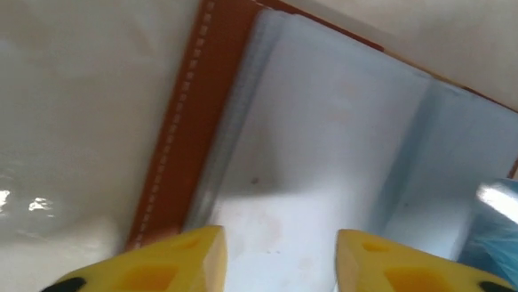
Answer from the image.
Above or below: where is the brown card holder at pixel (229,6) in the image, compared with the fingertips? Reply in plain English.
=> The brown card holder at pixel (229,6) appears above the fingertips in the image.
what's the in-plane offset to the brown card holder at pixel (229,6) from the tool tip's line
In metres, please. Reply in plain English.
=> Getting the TCP in line with the brown card holder takes 0.014 meters left and 0.058 meters up.
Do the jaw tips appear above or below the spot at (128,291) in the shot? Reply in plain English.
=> The jaw tips appear above the spot at (128,291) in the shot.
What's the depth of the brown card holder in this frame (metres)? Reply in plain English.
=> The distance between the lens and the brown card holder is 0.092 meters.
